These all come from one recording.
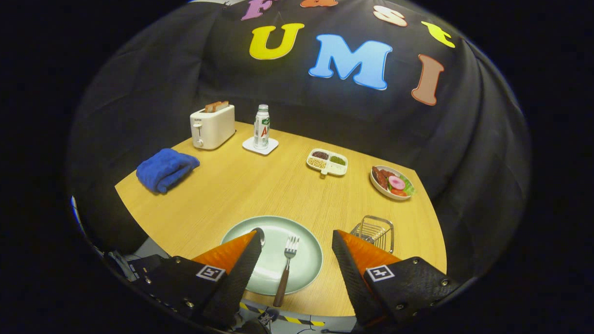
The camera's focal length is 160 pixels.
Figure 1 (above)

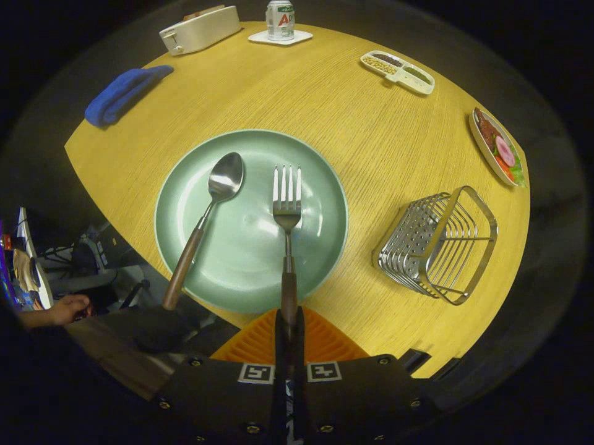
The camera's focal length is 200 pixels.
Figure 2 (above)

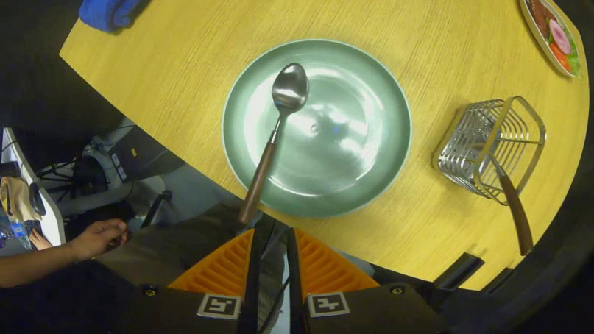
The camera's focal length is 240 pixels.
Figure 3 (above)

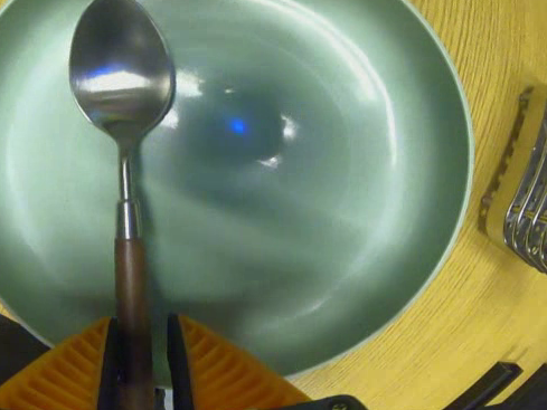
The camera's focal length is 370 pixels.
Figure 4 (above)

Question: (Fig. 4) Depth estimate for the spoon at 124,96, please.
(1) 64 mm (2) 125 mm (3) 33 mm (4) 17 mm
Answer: 2

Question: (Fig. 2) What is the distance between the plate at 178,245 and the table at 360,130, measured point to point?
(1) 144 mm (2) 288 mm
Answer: 2

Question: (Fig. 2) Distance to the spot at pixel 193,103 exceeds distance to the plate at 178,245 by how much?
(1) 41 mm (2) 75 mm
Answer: 1

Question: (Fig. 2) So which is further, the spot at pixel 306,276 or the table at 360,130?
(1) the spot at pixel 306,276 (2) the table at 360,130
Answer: 2

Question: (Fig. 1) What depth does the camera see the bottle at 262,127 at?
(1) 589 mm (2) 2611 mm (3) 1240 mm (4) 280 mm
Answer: 1

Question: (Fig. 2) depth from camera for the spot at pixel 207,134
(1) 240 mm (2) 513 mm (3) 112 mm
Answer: 1

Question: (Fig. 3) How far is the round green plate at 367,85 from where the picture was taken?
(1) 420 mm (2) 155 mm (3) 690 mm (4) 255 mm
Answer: 4

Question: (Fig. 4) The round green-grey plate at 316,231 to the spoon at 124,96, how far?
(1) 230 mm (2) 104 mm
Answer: 2

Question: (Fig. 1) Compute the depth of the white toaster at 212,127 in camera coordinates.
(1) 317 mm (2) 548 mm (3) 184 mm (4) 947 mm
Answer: 2

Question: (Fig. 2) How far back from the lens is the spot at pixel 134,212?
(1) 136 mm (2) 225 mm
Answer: 2

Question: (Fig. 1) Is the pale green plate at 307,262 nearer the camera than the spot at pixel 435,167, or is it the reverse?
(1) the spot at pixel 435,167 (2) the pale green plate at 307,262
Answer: 2

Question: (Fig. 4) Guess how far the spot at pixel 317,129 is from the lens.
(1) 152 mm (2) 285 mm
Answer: 1

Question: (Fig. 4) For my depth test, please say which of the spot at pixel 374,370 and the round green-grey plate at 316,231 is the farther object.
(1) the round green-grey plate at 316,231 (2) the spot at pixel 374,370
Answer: 2

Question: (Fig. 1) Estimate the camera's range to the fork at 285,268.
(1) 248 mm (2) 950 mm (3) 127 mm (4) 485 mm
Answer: 1

